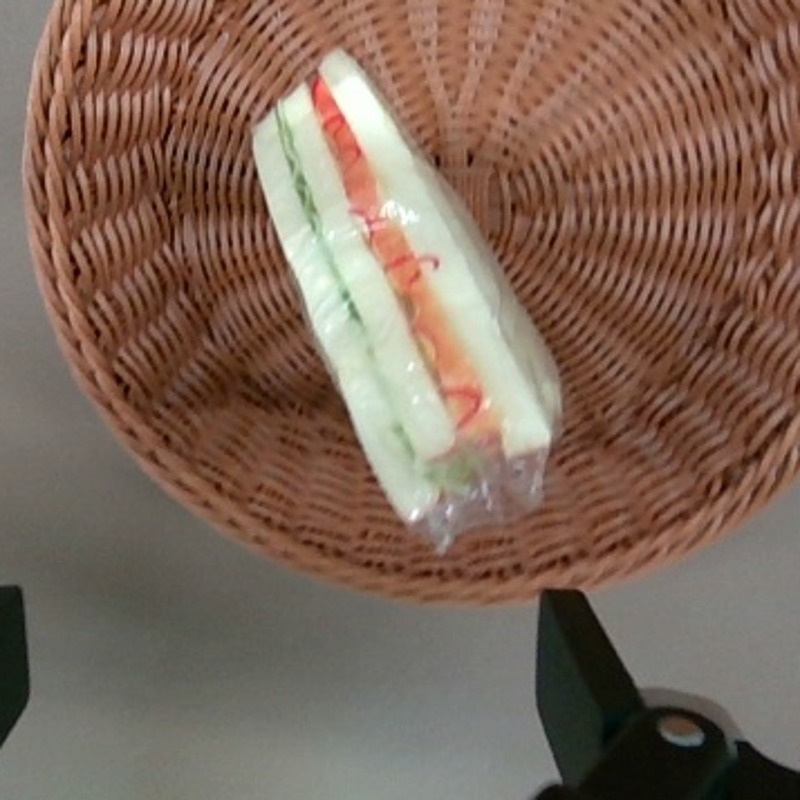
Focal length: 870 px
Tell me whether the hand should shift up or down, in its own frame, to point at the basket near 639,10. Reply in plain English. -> In gripper coordinates, the vertical direction toward the basket near 639,10 is up.
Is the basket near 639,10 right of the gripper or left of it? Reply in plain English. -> Relative to the gripper, the basket near 639,10 is on the right.
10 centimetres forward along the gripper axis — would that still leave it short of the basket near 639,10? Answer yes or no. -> Yes.
